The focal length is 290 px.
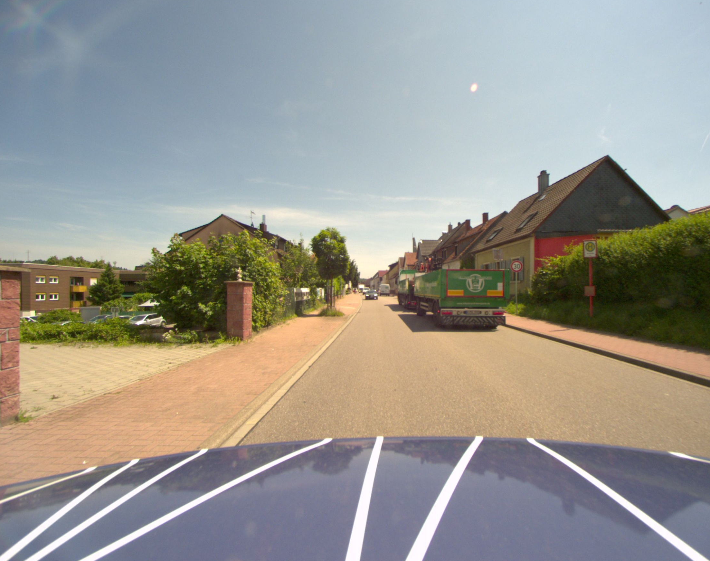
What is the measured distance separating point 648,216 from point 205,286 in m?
24.2

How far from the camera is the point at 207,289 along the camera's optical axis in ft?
31.9

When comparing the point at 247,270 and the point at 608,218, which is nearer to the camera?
the point at 247,270

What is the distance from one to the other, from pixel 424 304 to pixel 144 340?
1101cm

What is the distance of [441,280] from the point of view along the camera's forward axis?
10.0 metres

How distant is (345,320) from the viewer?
50.0 feet

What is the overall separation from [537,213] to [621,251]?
11477mm

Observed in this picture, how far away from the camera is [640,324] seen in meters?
7.46

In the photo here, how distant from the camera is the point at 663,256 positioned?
7.46 metres

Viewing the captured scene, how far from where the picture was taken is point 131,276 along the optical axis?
221ft

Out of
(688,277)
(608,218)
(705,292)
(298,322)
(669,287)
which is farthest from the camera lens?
(608,218)

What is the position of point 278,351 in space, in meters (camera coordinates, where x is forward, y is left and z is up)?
(8.08, 2.05, -1.94)

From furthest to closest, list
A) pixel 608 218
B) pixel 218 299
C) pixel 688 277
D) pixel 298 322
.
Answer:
pixel 608 218 → pixel 298 322 → pixel 218 299 → pixel 688 277

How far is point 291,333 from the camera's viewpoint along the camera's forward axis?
11.3 metres

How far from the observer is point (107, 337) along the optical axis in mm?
9429

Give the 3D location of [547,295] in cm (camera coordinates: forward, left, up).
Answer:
(1206, -844, -64)

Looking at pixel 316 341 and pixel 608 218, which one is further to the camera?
pixel 608 218

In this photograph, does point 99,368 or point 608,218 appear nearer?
point 99,368

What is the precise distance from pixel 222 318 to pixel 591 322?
12214mm

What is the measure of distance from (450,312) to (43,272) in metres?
68.3

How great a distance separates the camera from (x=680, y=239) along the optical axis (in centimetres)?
721

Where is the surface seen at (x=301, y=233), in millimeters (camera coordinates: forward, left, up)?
(20461, 3535, 3133)

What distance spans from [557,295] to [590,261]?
326 centimetres
